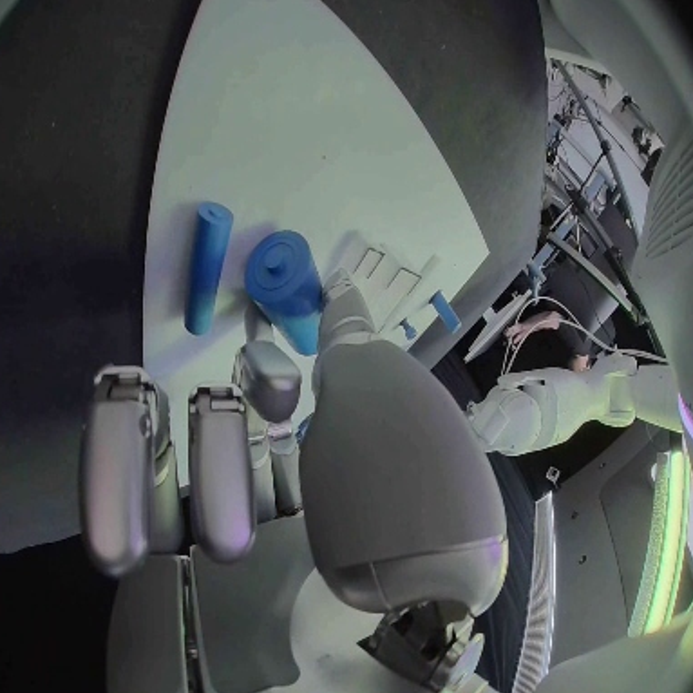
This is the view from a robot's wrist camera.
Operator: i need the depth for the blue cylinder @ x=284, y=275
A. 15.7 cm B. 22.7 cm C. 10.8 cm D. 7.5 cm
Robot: C
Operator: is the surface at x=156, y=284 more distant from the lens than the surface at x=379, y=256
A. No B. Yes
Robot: A
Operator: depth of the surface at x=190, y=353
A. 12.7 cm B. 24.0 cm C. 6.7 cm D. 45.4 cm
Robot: A
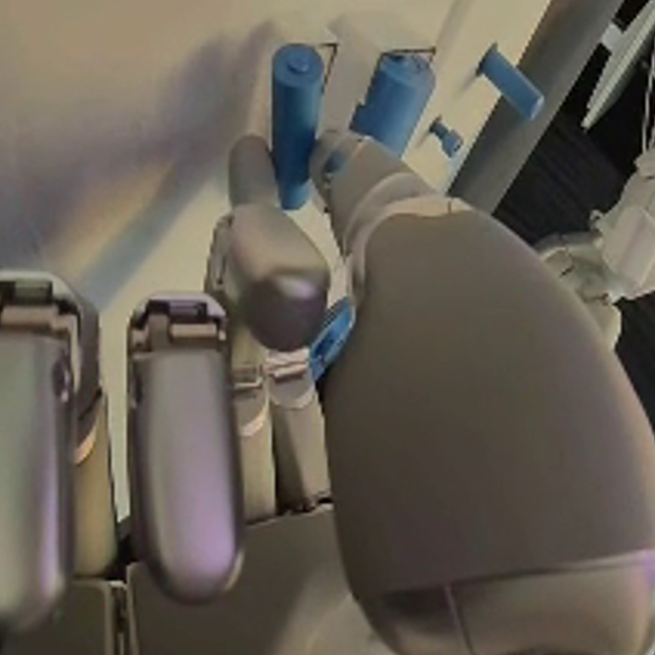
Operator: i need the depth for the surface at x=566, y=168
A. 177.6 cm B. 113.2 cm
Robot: A
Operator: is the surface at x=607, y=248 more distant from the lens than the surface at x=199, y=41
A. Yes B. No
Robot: A
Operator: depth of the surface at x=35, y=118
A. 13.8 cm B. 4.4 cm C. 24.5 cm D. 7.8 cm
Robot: D
